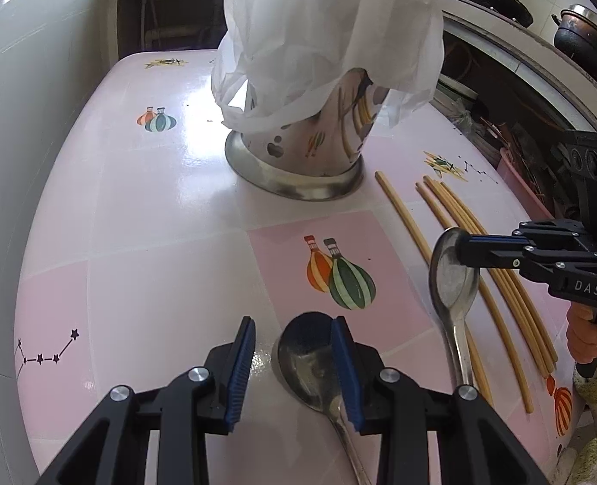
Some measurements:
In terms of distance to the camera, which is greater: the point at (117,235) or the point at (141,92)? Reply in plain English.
The more distant is the point at (141,92).
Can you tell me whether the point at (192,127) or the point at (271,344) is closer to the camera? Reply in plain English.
The point at (271,344) sits closer.
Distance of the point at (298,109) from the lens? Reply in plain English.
Approximately 0.115 meters.
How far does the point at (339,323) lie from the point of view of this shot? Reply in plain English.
Approximately 0.109 meters.
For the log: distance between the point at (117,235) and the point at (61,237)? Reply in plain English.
0.047 meters or so.
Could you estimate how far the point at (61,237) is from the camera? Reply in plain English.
0.124 meters, roughly.
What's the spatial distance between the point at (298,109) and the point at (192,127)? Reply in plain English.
About 0.142 meters.
